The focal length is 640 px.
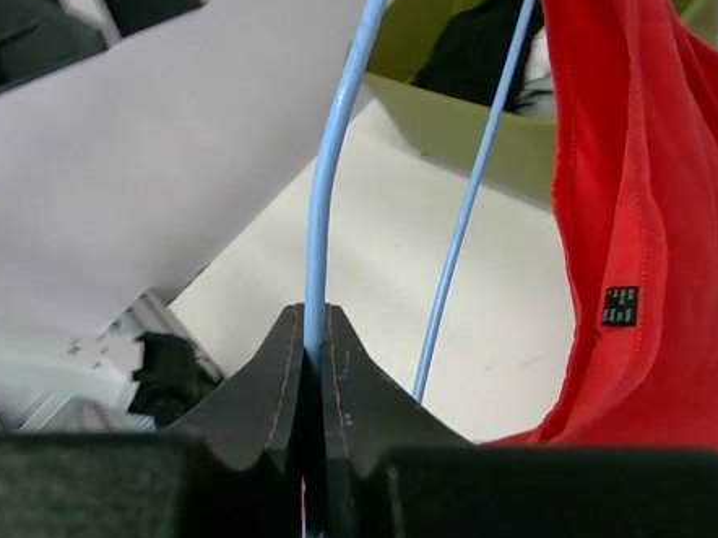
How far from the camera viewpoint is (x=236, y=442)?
73 millimetres

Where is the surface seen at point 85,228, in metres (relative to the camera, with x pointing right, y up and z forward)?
(-0.388, 0.058, 0.872)

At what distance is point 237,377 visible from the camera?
0.099 m

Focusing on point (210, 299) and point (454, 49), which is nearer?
point (454, 49)

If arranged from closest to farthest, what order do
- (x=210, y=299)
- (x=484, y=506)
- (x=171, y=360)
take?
(x=484, y=506) → (x=171, y=360) → (x=210, y=299)

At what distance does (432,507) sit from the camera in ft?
0.106

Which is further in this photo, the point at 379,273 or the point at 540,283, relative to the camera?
the point at 379,273

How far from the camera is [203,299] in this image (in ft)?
2.977

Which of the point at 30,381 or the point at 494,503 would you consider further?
the point at 30,381

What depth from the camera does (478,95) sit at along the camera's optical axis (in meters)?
0.704

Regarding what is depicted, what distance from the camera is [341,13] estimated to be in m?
0.987

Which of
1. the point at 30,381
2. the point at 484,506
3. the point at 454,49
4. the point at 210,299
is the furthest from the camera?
the point at 210,299

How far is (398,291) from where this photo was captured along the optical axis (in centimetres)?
75.3

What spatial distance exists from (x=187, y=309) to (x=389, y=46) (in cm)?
46.5

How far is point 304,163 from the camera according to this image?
1.056 m

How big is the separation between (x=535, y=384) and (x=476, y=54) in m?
0.363

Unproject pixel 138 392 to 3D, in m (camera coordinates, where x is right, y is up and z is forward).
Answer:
(-0.221, -0.124, 0.627)

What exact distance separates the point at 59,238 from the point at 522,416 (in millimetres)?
646

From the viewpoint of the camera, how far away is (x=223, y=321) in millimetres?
863

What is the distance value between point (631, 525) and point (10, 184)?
2.928ft

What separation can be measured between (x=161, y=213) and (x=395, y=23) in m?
0.435

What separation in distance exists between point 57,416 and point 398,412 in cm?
93.9

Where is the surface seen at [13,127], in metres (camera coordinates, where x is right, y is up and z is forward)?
(-0.433, 0.177, 0.758)
